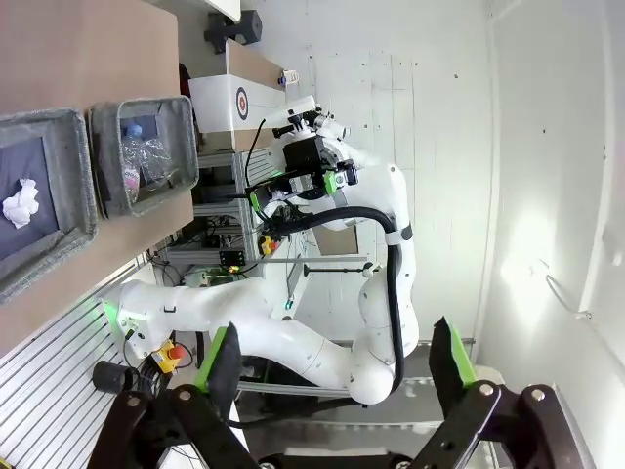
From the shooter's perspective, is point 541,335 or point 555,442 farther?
point 541,335

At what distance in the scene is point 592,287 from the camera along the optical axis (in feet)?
5.255

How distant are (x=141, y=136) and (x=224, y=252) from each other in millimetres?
1363

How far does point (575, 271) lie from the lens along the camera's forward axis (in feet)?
5.869

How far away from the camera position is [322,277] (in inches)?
148.66

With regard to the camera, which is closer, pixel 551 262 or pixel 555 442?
pixel 555 442

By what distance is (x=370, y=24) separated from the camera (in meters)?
2.962

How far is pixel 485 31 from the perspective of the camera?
277.4cm

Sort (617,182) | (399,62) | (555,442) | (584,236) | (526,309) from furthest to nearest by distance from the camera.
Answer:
(399,62) > (526,309) > (584,236) > (617,182) > (555,442)

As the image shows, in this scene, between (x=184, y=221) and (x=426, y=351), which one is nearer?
(x=184, y=221)

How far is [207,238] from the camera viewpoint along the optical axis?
2.335 meters

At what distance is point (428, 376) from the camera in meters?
3.521

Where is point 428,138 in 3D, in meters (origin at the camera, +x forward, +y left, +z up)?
(3.240, -1.084, 0.984)

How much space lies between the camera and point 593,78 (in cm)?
141.0

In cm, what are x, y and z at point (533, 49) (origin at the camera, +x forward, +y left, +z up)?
(207.8, -166.8, 146.2)

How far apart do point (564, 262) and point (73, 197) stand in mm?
2508

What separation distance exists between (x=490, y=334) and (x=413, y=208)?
5.243 feet

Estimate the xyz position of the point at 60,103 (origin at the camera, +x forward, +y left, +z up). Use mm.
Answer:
(463, 442, 235)

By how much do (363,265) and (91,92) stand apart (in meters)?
2.783

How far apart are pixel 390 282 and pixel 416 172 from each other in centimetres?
290.8

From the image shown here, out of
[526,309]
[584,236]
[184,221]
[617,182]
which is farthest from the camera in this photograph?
[526,309]

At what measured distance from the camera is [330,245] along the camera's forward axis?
281.0 centimetres

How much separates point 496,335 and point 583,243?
1768mm
